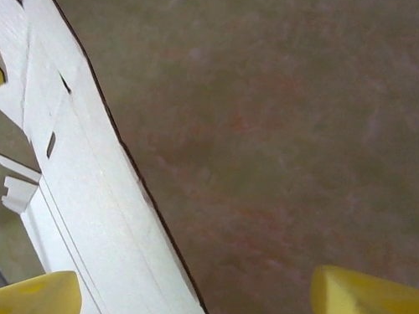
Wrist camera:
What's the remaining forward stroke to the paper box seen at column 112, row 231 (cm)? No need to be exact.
4 cm
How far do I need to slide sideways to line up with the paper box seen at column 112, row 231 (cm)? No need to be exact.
3 cm to the left
